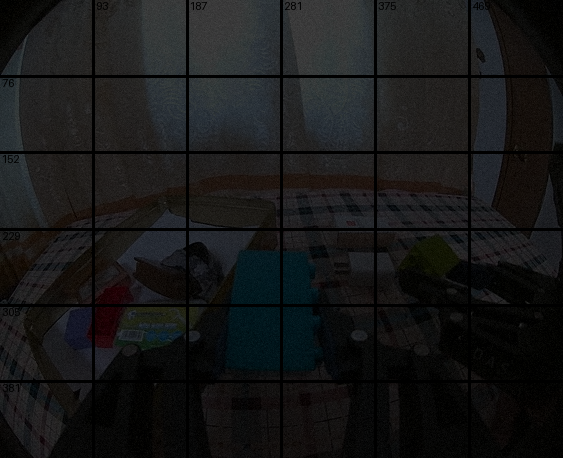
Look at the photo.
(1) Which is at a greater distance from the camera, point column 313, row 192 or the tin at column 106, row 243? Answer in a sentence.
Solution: Between the tin at column 106, row 243 and point column 313, row 192, the one that lies farther from the camera is point column 313, row 192.
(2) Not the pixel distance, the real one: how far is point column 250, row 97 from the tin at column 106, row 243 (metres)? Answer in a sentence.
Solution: As the crow flies, point column 250, row 97 to the tin at column 106, row 243 is 0.314 m.
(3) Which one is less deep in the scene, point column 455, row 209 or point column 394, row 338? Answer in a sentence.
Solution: Looking at point column 455, row 209 and point column 394, row 338, what sits nearer the lens is point column 394, row 338.
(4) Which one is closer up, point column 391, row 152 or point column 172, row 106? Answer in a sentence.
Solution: In the comparison between point column 391, row 152 and point column 172, row 106, the closer to the camera is point column 172, row 106.
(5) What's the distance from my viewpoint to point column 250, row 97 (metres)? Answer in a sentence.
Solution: Measured from the camera, point column 250, row 97 is 0.303 m away.
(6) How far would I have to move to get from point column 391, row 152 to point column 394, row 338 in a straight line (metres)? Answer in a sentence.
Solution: Between point column 391, row 152 and point column 394, row 338, the distance is 0.369 m.
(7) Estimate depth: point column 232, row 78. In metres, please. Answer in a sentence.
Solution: Looking through the camera, point column 232, row 78 is about 0.290 m away.
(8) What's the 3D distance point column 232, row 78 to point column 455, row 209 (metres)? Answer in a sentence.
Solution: Point column 232, row 78 and point column 455, row 209 are 0.518 m apart.
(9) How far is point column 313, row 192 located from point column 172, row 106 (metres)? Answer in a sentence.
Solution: A straight line from point column 313, row 192 to point column 172, row 106 would be 0.304 m long.
